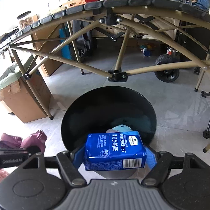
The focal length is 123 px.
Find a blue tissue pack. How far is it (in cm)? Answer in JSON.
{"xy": [115, 150], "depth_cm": 12.0}
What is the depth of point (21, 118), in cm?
60.0
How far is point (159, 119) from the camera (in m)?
0.577
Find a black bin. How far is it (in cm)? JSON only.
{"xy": [108, 103], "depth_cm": 38.2}
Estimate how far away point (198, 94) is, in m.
0.657
